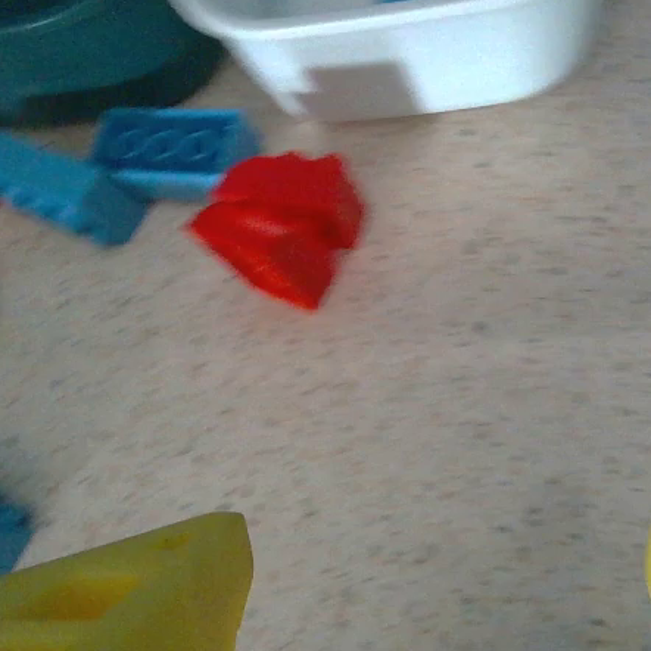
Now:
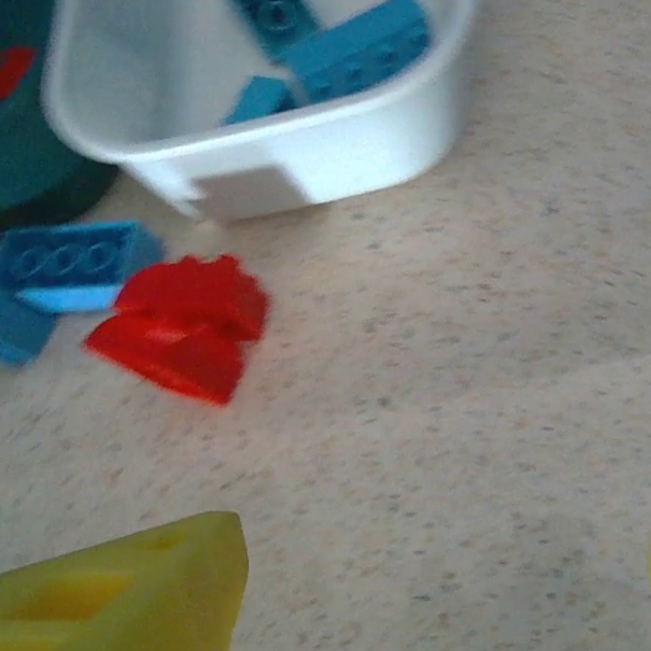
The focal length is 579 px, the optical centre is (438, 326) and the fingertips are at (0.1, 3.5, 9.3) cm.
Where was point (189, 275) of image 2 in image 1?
[292, 172]
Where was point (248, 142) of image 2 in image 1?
[367, 30]
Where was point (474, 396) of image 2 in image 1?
[573, 334]
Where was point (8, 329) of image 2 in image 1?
[103, 209]
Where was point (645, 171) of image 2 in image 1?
out of view
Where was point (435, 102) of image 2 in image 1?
[564, 15]
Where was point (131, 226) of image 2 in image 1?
[235, 116]
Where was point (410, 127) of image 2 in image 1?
[535, 39]
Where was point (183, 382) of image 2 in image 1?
[274, 282]
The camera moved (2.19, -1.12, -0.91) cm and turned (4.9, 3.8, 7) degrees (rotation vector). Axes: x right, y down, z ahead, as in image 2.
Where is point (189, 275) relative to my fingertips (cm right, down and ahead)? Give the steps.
In image 1: (292, 172)
Lens distortion: small
Without the rotation = (292, 172) rotated by (-4.9, -3.8, -7) degrees = (239, 243)
Parallax in x = 239 - 189 = 50 px
Pixels from centre = 239 - 438 = -199 px
Depth = (focal length * move right - pixels from centre * move ahead) / parallax = (579 * 2.19 - (-199) * (-0.91)) / 50 = (1268.01 - 181.09) / 50 = 1086.92 / 50 = 21.7 cm
Right of the camera = (x - centre x) * depth / focal length = (189 - 438) * 21.7 / 579 = -9.3 cm
Down from the camera = (y - centre y) * depth / focal length = (275 - 326) * 21.7 / 579 = -1.9 cm
From the fingertips = (right, down, depth) - fingertips = (-9.3, -1.9, 21.7) - (0.1, 3.5, 9.3) = (-9.4, -5.4, 12.4) cm
Between the fingers? no
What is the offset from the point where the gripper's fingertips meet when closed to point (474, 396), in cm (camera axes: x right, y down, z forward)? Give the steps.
In image 1: (573, 334)
Lens distortion: small
Without the rotation = (573, 334) rotated by (-4.9, -3.8, -7) degrees = (537, 369)
Parallax in x = 537 - 474 = 63 px
Pixels from centre = 537 - 438 = 99 px
Depth = (focal length * move right - pixels from centre * move ahead) / parallax = (579 * 2.19 - 99 * (-0.91)) / 63 = (1268.01 - (-90.09)) / 63 = 1358.1 / 63 = 21.6 cm
Right of the camera = (x - centre x) * depth / focal length = (474 - 438) * 21.6 / 579 = 1.3 cm
Down from the camera = (y - centre y) * depth / focal length = (396 - 326) * 21.6 / 579 = 2.6 cm
From the fingertips = (right, down, depth) - fingertips = (1.3, 2.6, 21.6) - (0.1, 3.5, 9.3) = (1.2, -0.9, 12.3) cm
Between the fingers? no
